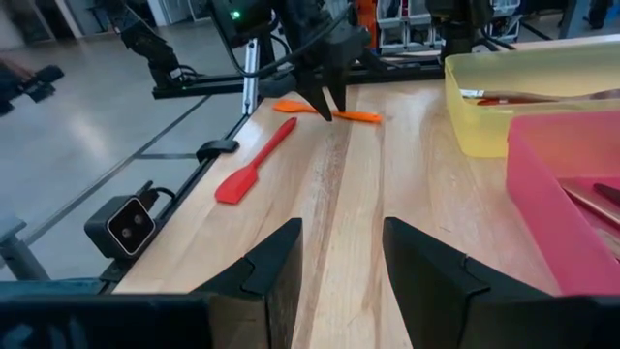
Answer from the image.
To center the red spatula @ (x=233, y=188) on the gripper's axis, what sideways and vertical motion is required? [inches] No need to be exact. The gripper should go 4 in left and 3 in down.
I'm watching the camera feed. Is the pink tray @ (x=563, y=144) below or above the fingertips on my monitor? The pink tray @ (x=563, y=144) appears above the fingertips in the frame.
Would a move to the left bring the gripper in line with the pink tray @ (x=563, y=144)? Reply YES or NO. NO.
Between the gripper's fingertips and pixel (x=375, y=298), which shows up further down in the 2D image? Pixel (x=375, y=298) is further down in the 2D image.
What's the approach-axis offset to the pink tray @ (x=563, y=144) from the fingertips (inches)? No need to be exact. About 7 in along the axis.
